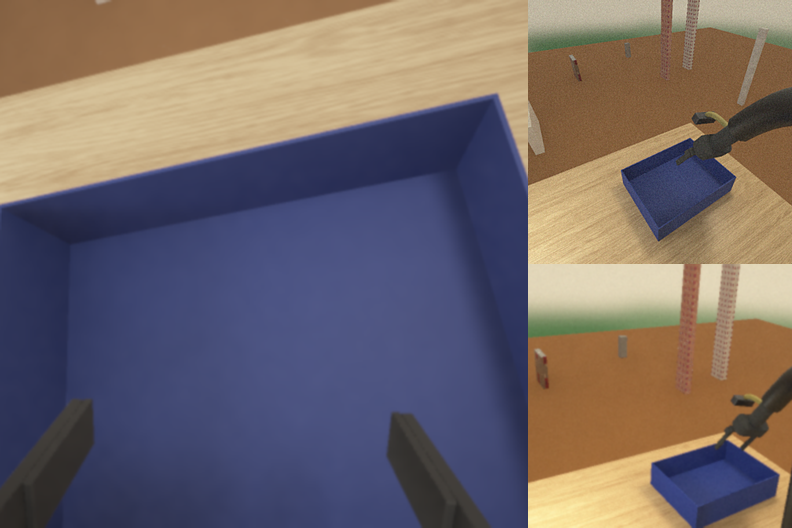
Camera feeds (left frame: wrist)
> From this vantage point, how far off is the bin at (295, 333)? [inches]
11.1
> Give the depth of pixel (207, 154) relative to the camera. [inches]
13.4
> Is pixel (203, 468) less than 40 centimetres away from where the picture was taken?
yes
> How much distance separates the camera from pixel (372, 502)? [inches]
9.8
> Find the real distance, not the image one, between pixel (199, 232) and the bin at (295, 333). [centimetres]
10.6
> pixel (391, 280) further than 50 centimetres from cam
no
